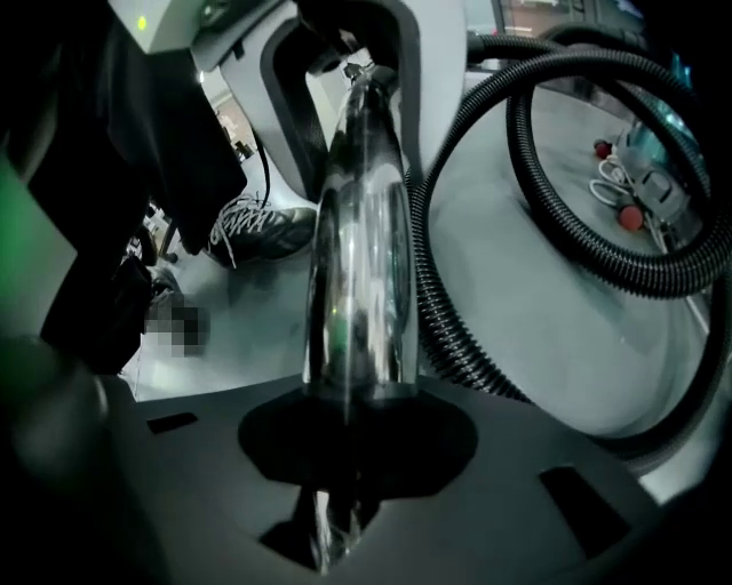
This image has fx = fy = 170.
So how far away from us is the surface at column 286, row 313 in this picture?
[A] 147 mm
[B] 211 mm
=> [B]
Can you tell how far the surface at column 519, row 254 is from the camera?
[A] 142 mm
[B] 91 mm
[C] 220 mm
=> [A]
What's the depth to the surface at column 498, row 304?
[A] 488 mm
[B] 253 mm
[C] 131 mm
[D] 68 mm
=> [C]
